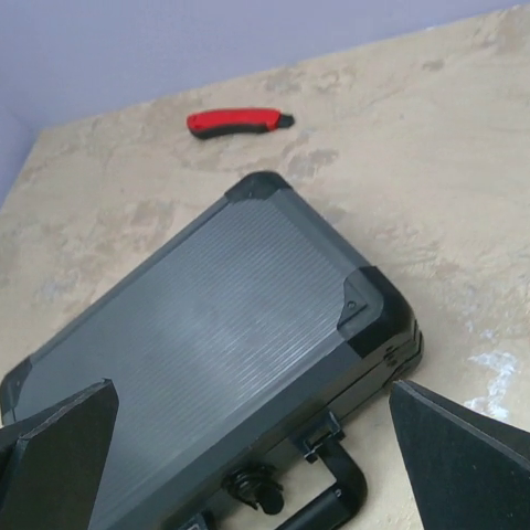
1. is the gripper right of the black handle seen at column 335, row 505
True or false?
False.
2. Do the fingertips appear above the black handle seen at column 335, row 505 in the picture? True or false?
True.
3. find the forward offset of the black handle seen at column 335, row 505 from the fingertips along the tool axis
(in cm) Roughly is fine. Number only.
6
